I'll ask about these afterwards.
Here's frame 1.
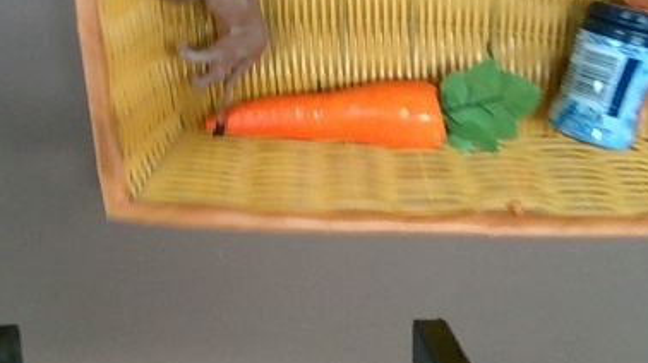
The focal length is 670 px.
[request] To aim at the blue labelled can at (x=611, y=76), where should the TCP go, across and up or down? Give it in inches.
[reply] 8.0 inches right, 1.7 inches up
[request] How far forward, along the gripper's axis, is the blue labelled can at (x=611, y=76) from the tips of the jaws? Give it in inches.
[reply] 8.1 inches
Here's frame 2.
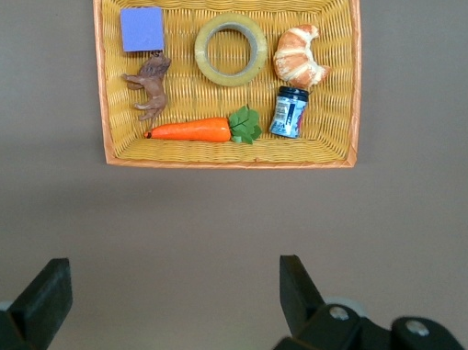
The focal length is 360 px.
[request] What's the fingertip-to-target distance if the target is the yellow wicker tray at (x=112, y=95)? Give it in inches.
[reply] 16.7 inches
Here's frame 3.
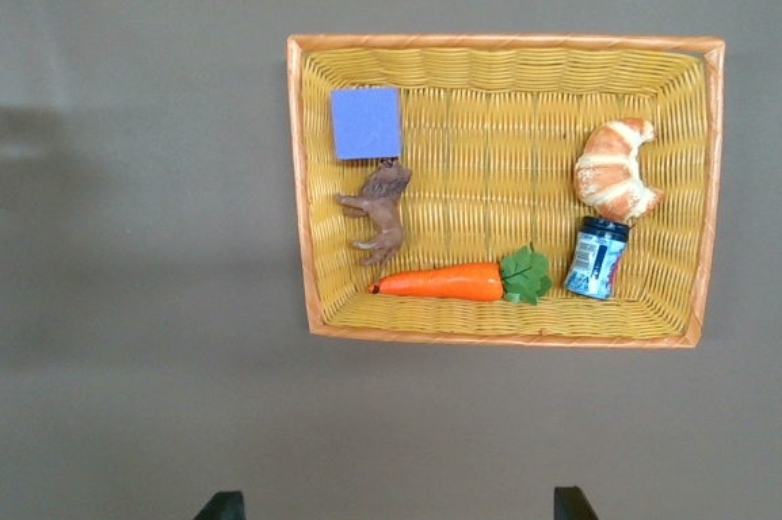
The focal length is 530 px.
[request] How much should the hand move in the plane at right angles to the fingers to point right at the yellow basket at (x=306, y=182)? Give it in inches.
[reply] 4.3 inches left, 5.4 inches up
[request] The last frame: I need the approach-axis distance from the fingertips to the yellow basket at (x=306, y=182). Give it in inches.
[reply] 13.8 inches
